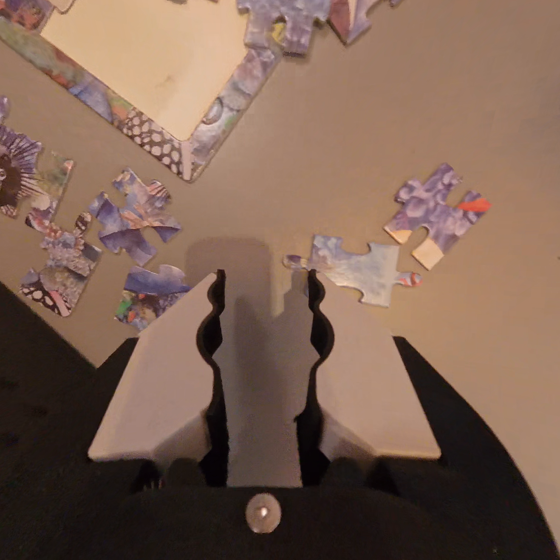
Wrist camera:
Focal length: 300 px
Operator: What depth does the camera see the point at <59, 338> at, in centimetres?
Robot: 17.3cm
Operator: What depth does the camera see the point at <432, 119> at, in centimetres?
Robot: 17.4cm
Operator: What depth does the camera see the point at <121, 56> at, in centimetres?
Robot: 17.6cm
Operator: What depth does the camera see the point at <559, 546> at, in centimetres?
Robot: 16.9cm
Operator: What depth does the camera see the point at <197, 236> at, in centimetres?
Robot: 17.5cm
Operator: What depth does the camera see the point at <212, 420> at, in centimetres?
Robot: 6.8cm
